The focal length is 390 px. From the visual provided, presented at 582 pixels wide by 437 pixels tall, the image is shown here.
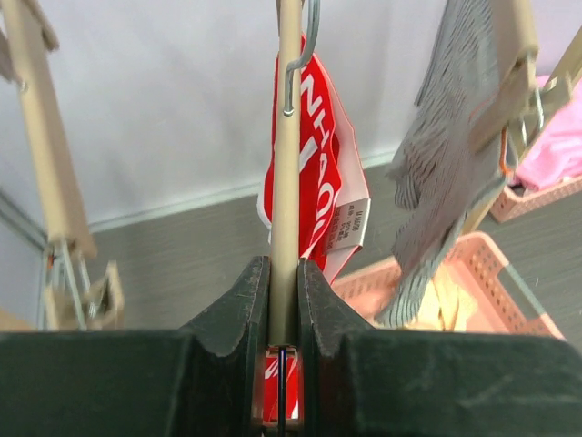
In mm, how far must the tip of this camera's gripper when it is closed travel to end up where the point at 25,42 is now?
202

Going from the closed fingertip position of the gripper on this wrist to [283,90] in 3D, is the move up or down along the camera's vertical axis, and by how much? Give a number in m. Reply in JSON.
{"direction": "up", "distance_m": 0.074}

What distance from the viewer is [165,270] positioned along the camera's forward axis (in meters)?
0.68

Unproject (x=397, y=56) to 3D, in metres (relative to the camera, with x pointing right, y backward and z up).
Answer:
(0.171, -0.631, 0.259)

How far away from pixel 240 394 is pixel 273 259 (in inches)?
2.83

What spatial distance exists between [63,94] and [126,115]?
0.09 metres

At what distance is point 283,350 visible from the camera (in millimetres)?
122

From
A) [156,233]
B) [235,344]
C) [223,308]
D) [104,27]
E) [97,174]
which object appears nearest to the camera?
[235,344]

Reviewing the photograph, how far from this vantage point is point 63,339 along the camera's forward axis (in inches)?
1.33

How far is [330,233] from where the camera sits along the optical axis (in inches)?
9.02

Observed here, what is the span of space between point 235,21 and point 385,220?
41.7 centimetres

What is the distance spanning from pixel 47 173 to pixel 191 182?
0.56m

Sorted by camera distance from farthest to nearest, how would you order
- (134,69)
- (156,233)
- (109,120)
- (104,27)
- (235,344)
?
(156,233), (109,120), (134,69), (104,27), (235,344)

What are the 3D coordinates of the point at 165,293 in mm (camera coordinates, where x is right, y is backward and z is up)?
(-211, -658, -126)

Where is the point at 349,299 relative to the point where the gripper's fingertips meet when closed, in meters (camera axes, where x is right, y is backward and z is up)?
(0.098, -0.479, -0.110)

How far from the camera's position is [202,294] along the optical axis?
2.152ft

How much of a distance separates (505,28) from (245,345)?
0.24 metres

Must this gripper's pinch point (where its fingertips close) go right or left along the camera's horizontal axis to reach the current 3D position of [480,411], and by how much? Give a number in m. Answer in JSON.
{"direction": "right", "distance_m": 0.019}

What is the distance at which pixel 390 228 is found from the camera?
28.16 inches

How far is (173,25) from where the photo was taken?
0.50 metres

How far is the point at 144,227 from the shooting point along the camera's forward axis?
2.405 feet

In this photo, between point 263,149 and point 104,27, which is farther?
point 263,149

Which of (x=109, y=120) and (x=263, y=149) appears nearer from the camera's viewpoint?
(x=109, y=120)

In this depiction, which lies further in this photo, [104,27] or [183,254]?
[183,254]

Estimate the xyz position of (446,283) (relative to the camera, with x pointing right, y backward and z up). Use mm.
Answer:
(238, -600, -99)

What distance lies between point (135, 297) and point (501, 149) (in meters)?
0.61

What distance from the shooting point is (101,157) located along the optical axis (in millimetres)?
635
